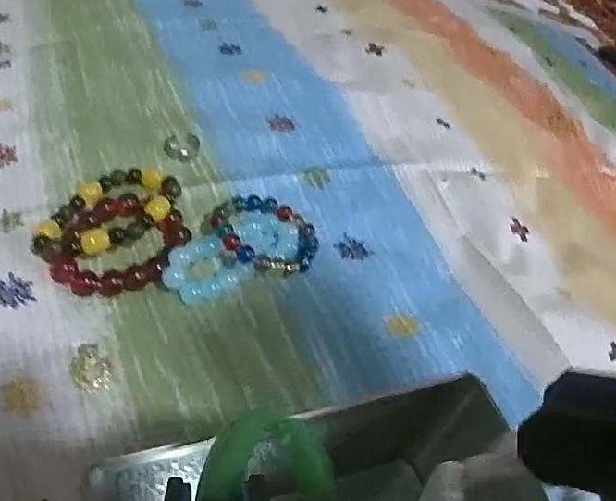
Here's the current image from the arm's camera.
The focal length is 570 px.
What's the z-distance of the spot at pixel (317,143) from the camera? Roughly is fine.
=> 40 cm.
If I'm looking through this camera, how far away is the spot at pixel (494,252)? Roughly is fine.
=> 37 cm.
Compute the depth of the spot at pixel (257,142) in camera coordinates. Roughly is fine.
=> 38 cm.
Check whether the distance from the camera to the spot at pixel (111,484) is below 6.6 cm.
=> No.
